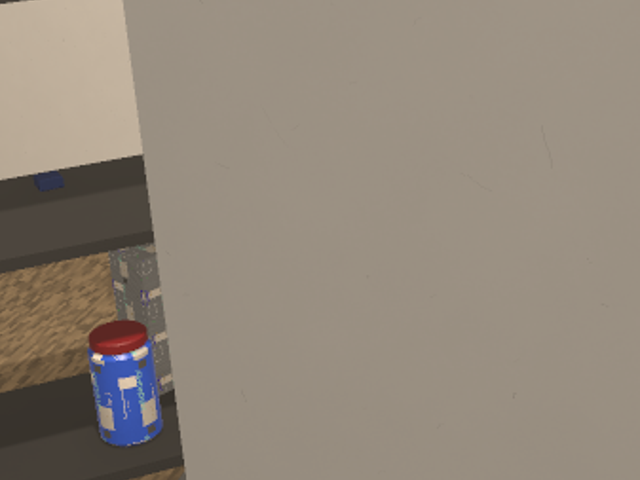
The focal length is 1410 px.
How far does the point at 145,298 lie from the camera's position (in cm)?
183.8

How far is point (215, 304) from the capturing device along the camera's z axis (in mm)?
279

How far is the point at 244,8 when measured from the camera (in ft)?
0.83

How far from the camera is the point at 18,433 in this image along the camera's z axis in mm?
1833
